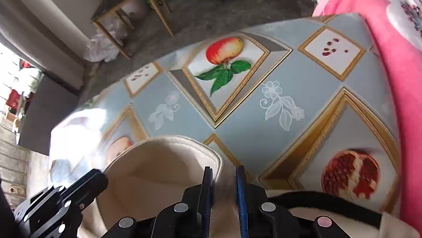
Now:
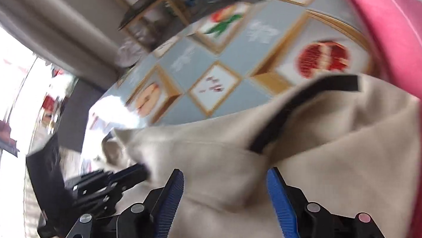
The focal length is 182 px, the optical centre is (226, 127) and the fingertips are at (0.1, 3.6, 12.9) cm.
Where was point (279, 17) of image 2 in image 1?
[307, 88]
